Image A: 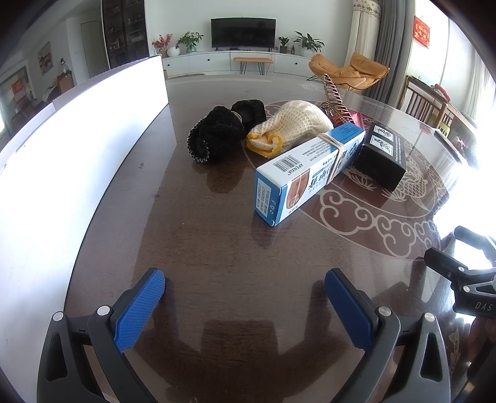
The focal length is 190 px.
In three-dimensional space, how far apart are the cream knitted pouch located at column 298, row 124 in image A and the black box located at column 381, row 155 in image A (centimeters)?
about 9.6 cm

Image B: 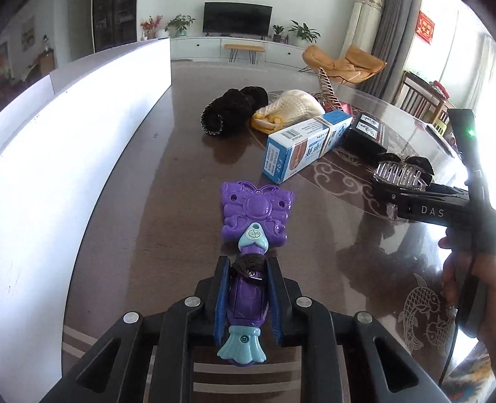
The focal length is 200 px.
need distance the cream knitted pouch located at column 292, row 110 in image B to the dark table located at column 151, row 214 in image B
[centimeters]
about 19.7 cm

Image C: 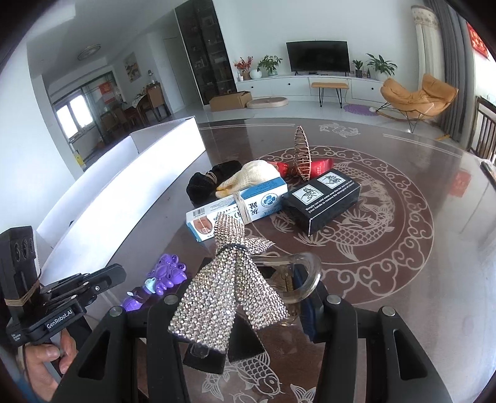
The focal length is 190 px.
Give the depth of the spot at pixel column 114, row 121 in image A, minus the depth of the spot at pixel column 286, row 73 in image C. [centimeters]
-219.0 cm

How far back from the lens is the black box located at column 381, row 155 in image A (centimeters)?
about 15.6 cm

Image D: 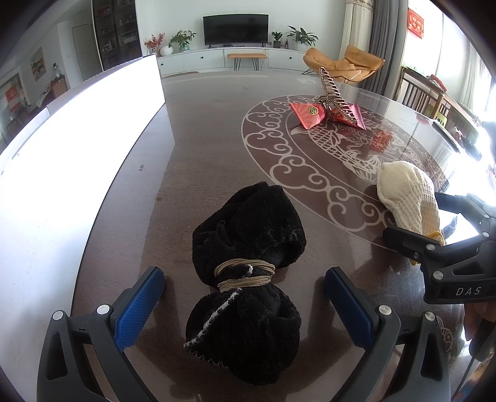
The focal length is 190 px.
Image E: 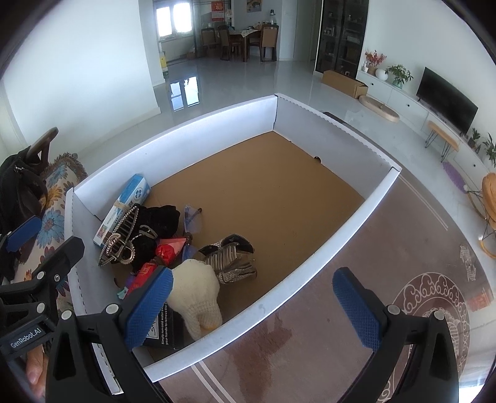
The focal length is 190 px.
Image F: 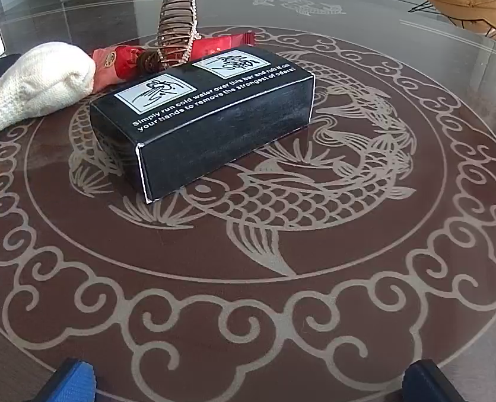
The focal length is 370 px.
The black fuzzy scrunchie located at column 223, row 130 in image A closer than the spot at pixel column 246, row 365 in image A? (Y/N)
N

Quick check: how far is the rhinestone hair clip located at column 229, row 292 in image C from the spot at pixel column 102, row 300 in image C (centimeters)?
about 27.7 cm

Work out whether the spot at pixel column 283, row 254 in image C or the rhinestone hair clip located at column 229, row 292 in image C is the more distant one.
the spot at pixel column 283, row 254 in image C

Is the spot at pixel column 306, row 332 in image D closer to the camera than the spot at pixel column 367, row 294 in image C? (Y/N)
Y

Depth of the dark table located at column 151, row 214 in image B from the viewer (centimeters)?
about 15.3 cm

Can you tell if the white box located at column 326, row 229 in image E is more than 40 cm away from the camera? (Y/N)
N

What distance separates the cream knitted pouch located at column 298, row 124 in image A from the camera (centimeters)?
about 17.7 cm

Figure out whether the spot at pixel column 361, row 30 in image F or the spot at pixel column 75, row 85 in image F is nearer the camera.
the spot at pixel column 75, row 85 in image F

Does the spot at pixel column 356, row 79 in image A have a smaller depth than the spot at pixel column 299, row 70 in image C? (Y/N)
Y

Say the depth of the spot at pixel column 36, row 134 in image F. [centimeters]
about 20.5 cm

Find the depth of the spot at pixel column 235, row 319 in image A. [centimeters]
about 10.2 cm

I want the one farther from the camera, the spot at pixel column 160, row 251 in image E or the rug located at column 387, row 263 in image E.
the rug located at column 387, row 263 in image E

